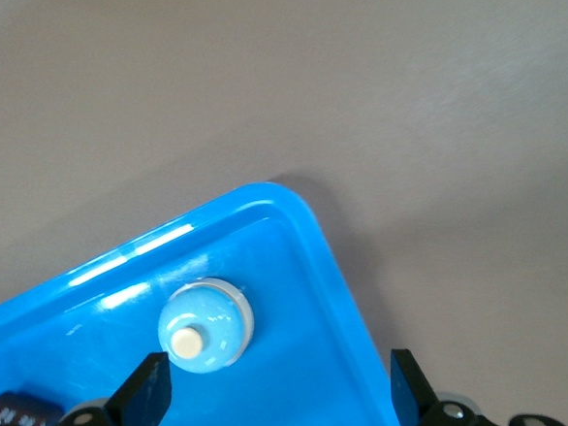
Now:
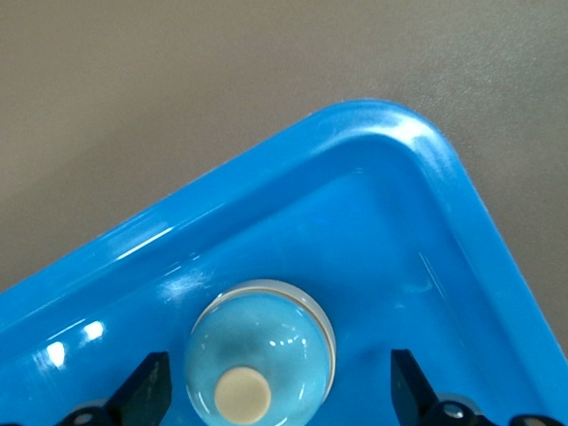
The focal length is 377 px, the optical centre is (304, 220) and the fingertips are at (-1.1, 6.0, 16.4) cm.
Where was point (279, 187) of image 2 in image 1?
[219, 227]
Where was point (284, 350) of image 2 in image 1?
[216, 321]
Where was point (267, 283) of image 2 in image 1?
[214, 281]
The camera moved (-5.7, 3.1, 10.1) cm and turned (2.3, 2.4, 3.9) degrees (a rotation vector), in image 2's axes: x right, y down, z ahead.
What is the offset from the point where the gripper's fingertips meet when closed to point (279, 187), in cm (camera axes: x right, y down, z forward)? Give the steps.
Match in image 1: (219, 227)
Lens distortion: small
Corrected for the turn = (219, 227) rotated by (-2.3, -2.4, -3.9) degrees = (203, 249)
Parallax in x = 203 - 279 = -76 px
Pixels from centre = 203 - 304 = -101 px
Depth = (focal length * move right - pixels from centre * move ahead) / parallax = (377 * (-5.7) - (-101) * 10.1) / (-76) = (-2148.9 - (-1020.1)) / (-76) = -1128.8 / (-76) = 14.9 cm
Right of the camera = (x - centre x) * depth / focal length = (279 - 304) * 14.9 / 377 = -1.0 cm
Down from the camera = (y - centre y) * depth / focal length = (187 - 220) * 14.9 / 377 = -1.3 cm
Offset = (right, down, depth) - fingertips = (-1.0, -1.3, 14.9) - (-1.1, 6.0, 16.4) = (0.1, -7.3, -1.5) cm
Between the fingers? no
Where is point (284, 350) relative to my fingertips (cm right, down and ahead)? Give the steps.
Match in image 1: (216, 321)
Lens distortion: small
Corrected for the turn = (216, 321) rotated by (-2.3, -2.4, -3.9) degrees = (206, 345)
Parallax in x = 206 - 284 = -78 px
Pixels from centre = 206 - 304 = -98 px
Depth = (focal length * move right - pixels from centre * move ahead) / parallax = (377 * (-5.7) - (-98) * 10.1) / (-78) = (-2148.9 - (-989.8)) / (-78) = -1159.1 / (-78) = 14.9 cm
Right of the camera = (x - centre x) * depth / focal length = (284 - 304) * 14.9 / 377 = -0.8 cm
Down from the camera = (y - centre y) * depth / focal length = (350 - 220) * 14.9 / 377 = 5.1 cm
Offset = (right, down, depth) - fingertips = (-0.8, 5.1, 14.9) - (-1.1, 6.0, 16.4) = (0.3, -0.9, -1.5) cm
Between the fingers? yes
